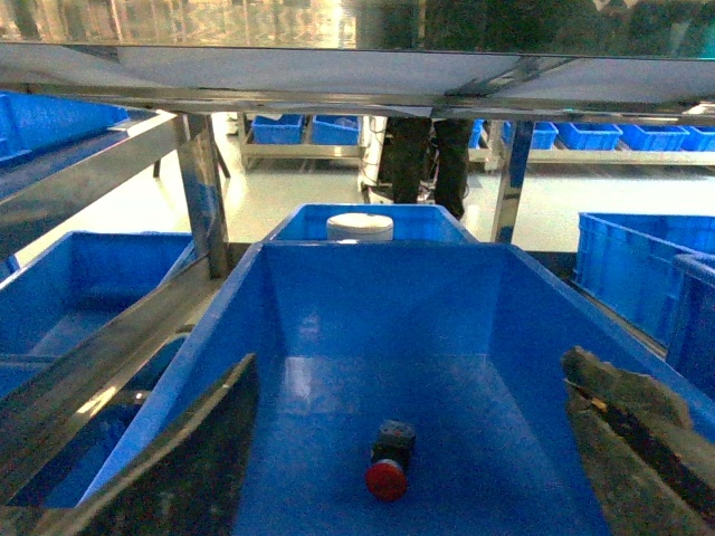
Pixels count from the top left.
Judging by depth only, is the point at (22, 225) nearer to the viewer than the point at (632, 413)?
no
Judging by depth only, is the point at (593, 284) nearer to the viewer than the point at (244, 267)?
no
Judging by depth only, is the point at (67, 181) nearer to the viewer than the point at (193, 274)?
yes
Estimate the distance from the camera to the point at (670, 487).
2.7 inches
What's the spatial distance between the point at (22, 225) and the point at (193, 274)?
17.7 inches
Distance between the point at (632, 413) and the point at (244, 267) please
18.6 inches
